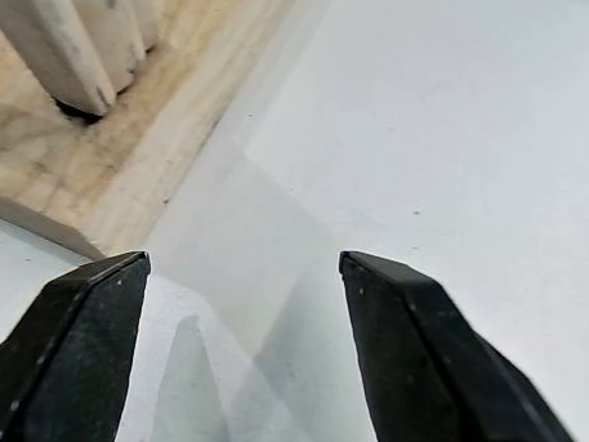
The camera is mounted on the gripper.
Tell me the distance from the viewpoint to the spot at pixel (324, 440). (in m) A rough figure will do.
0.10 m
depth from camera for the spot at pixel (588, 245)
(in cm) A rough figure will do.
13 cm
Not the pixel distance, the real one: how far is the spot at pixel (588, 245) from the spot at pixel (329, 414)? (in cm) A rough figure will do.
9 cm
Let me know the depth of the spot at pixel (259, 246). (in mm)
125 mm
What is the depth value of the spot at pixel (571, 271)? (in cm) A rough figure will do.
12 cm
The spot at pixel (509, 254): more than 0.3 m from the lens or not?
no
